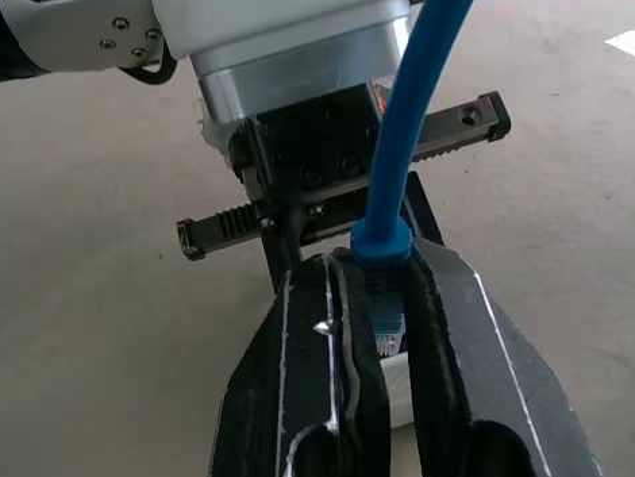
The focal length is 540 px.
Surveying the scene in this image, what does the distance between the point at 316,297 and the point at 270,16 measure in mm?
57

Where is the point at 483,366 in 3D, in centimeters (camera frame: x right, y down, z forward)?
(1.9, 1.5, 6.3)

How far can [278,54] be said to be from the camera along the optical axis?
0.10 meters

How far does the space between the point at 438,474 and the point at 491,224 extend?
0.477 feet

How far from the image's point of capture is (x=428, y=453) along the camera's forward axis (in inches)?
2.66

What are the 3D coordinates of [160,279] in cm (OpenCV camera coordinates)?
(-6.2, 1.6, 21.1)

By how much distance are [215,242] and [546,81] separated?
7.22 inches

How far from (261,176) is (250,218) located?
1.6 cm

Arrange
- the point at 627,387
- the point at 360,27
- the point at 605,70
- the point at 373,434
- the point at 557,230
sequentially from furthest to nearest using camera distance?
1. the point at 605,70
2. the point at 557,230
3. the point at 627,387
4. the point at 360,27
5. the point at 373,434

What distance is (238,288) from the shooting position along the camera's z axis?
0.20m

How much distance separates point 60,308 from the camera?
0.701 ft

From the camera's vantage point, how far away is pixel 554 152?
215 mm

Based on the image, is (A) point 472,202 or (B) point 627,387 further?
(A) point 472,202

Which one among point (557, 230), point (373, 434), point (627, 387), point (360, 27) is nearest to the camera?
point (373, 434)

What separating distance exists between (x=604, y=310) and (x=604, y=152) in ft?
0.24

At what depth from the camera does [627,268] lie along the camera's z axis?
0.17 m

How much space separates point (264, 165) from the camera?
129 millimetres

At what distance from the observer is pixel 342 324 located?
0.07m

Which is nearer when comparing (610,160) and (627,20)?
(610,160)

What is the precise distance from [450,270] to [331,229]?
0.07 m

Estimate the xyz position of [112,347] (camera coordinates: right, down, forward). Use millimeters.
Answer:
(-74, 40, 195)

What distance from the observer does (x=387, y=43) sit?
0.346ft

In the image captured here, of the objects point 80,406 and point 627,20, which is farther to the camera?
point 627,20
